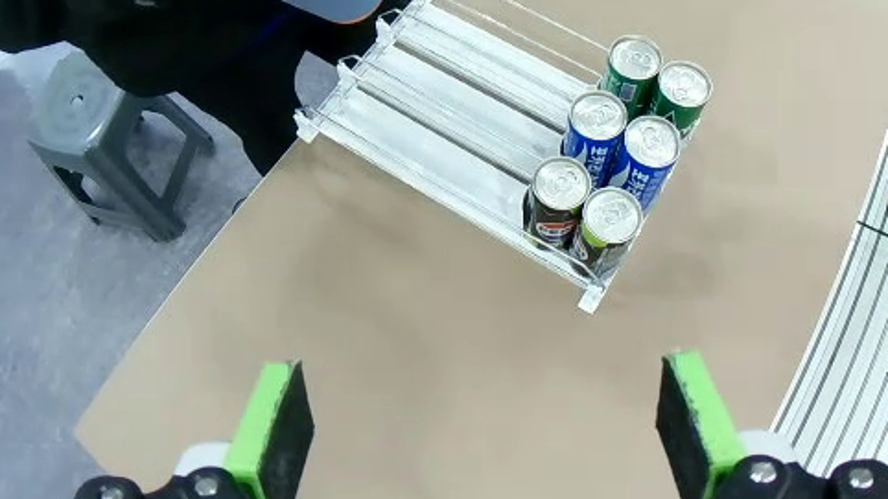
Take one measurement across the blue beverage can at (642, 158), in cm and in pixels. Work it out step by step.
Real size ≈ 4.8 cm
Edge pixels: (622, 148), (670, 172)
Size in pixels = √((670 − 622)² + (172 − 148)²) = 54 px
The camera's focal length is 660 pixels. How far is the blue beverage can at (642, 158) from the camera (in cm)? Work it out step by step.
Distance = focal length × real size ÷ size in pixels = 660 × 4.8 ÷ 54 = 58.7 cm
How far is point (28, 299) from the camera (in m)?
1.515
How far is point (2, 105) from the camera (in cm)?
179.6
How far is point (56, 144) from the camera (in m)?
1.259
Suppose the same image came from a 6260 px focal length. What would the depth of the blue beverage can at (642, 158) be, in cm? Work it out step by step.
Distance = focal length × real size ÷ size in pixels = 6260 × 4.8 ÷ 54 = 556.4 cm
